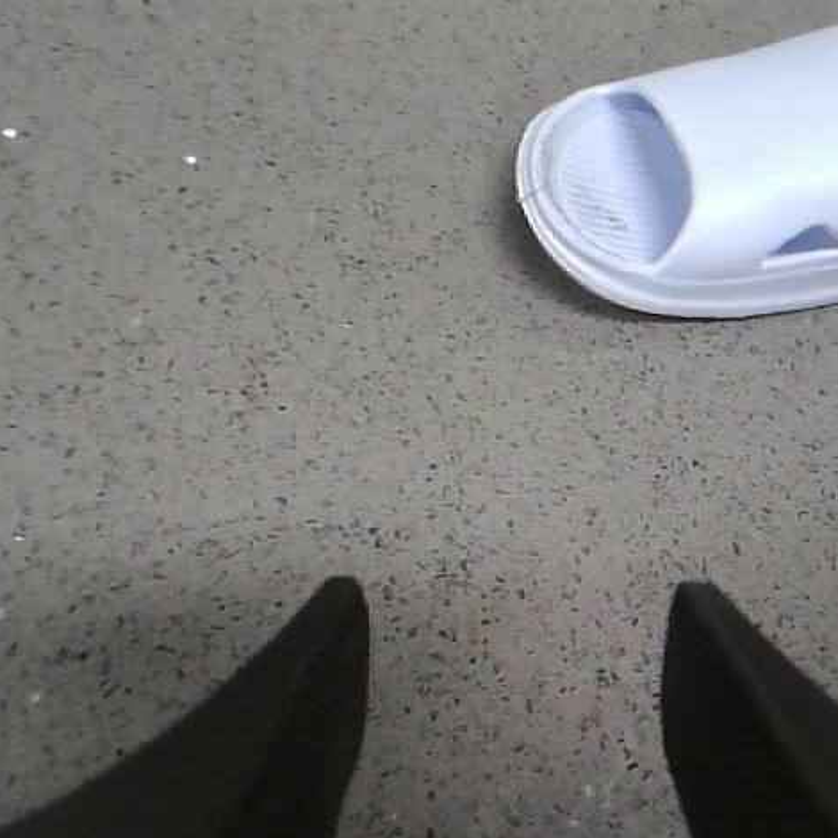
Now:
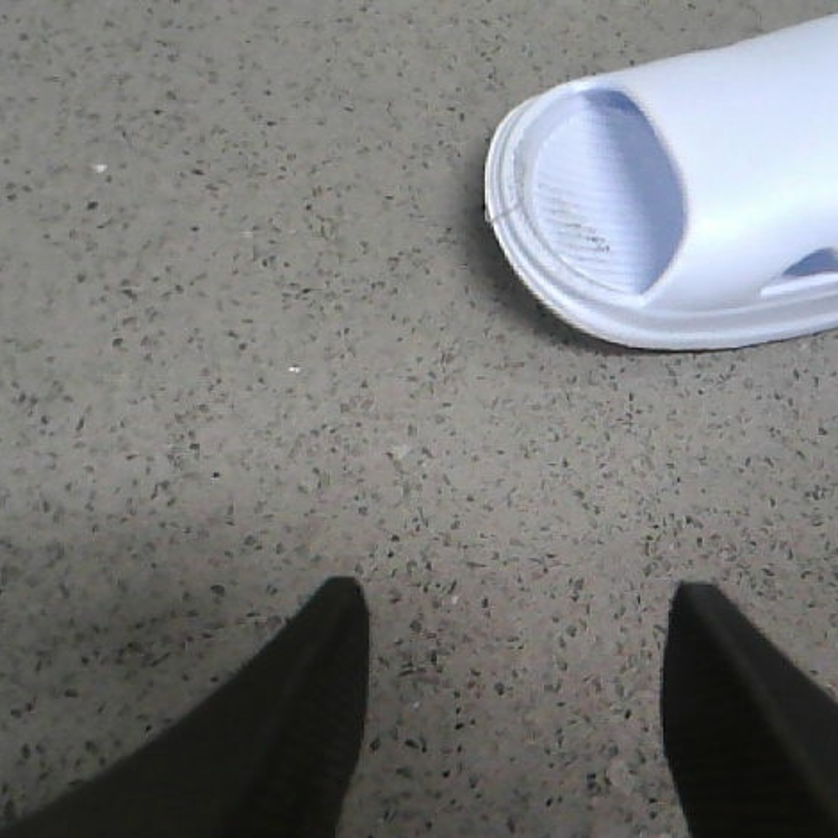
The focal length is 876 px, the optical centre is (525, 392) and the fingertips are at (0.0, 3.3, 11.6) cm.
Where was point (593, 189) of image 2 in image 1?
[613, 178]
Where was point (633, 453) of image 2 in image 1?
[646, 405]
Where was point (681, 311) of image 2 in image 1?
[689, 279]
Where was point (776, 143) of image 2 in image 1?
[775, 134]
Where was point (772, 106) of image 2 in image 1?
[772, 102]
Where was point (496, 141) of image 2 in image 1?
[527, 136]
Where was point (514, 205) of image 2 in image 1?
[540, 187]
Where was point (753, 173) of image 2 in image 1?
[753, 159]
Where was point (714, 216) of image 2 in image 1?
[718, 195]
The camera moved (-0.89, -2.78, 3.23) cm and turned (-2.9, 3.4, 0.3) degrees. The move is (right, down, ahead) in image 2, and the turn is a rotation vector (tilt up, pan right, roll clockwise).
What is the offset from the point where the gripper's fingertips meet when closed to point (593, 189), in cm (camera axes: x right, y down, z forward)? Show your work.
Same point in image 1: (613, 178)
Lens distortion: small
With the camera's turn undone = (613, 178) rotated by (2.9, -3.4, -0.3) degrees = (560, 131)
Parallax in y = 131 − 189 = -58 px
Pixels from centre = 131 − 392 = -261 px
Depth = (focal length × move down − pixels from centre × move ahead) ÷ parallax = (876 × (-2.78) − (-261) × 3.23) ÷ (-58) = (-2435.28 − (-843.03)) ÷ (-58) = -1592.25 ÷ (-58) = 27.5 cm
Right of the camera = (x − centre x) × depth ÷ focal length = (593 − 525) × 27.5 ÷ 876 = 2.1 cm
Down from the camera = (y − centre y) × depth ÷ focal length = (189 − 392) × 27.5 ÷ 876 = -6.4 cm
Offset = (right, down, depth) − fingertips = (2.1, -6.4, 27.5) − (0.0, 3.3, 11.6) = (2.1, -9.7, 15.9) cm
Between the fingers? no
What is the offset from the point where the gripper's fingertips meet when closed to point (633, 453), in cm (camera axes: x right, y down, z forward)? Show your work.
Same point in image 1: (646, 405)
Lens distortion: small
With the camera's turn undone = (646, 405) rotated by (2.9, -3.4, -0.3) degrees = (593, 360)
Parallax in y = 360 − 453 = -93 px
Pixels from centre = 360 − 392 = -32 px
Depth = (focal length × move down − pixels from centre × move ahead) ÷ parallax = (876 × (-2.78) − (-32) × 3.23) ÷ (-93) = (-2435.28 − (-103.36)) ÷ (-93) = -2331.92 ÷ (-93) = 25.1 cm
Right of the camera = (x − centre x) × depth ÷ focal length = (633 − 525) × 25.1 ÷ 876 = 3.1 cm
Down from the camera = (y − centre y) × depth ÷ focal length = (453 − 392) × 25.1 ÷ 876 = 1.7 cm
Offset = (right, down, depth) − fingertips = (3.1, 1.7, 25.1) − (0.0, 3.3, 11.6) = (3.1, -1.6, 13.5) cm
Between the fingers? no
